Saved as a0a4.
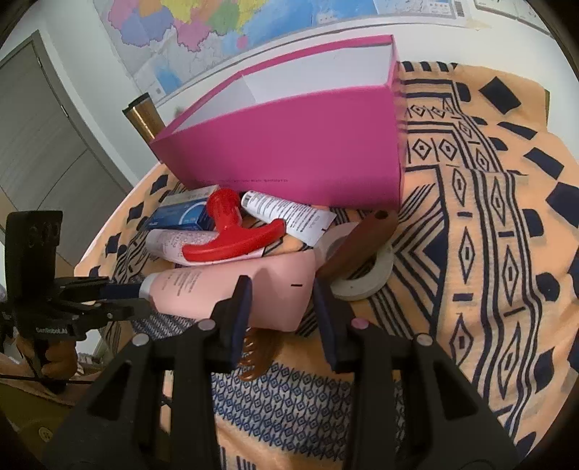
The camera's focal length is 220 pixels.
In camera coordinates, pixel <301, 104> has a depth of 12.1 cm.
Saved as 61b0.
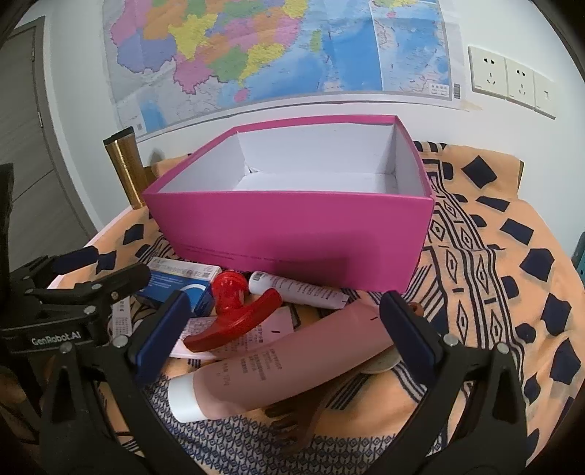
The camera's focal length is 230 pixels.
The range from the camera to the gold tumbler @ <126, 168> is 41.5 cm.
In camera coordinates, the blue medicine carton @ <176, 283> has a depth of 21.2 cm.
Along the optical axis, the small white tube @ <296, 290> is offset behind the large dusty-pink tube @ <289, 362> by 7.0 cm.
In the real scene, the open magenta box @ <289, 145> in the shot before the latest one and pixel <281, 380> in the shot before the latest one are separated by 16.0 cm, point to point.
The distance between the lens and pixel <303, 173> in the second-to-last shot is 17.6 cm.
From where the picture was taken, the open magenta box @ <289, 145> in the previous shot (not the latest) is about 15.5 cm away.
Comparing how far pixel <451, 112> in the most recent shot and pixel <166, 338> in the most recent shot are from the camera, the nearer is pixel <166, 338> in the most recent shot.
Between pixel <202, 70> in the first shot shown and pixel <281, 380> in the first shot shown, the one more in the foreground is pixel <281, 380> in the first shot shown.
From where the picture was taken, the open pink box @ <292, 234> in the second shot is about 17.9 cm away.
